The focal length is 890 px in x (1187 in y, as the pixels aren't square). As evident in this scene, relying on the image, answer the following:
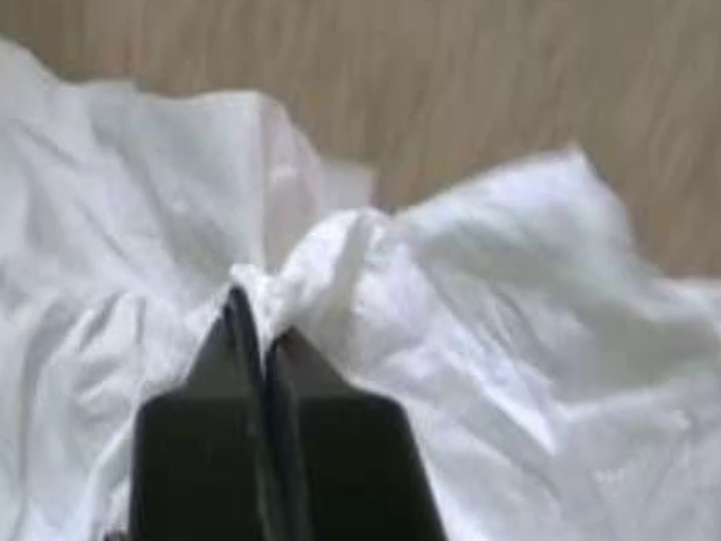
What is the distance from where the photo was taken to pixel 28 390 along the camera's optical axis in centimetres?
14.7

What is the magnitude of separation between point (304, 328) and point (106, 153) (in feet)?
0.163

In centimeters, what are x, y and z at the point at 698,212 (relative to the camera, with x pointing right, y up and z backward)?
(5.8, 0.7, -17.1)

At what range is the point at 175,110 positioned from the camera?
0.169 meters

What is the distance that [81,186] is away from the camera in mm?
164

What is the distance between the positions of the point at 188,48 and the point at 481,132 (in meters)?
0.058

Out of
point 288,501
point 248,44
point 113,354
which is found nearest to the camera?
point 288,501

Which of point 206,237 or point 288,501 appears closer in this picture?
point 288,501

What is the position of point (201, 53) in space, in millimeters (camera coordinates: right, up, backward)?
(-32, 32, -179)

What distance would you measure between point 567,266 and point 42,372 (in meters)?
0.093

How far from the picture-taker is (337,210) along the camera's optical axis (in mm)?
166

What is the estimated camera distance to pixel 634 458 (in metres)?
0.158

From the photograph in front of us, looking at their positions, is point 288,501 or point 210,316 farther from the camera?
point 210,316

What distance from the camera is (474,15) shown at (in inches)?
7.36

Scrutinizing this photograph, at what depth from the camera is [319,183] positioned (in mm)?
168

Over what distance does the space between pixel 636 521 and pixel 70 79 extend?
0.397 feet

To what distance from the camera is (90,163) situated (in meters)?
0.166
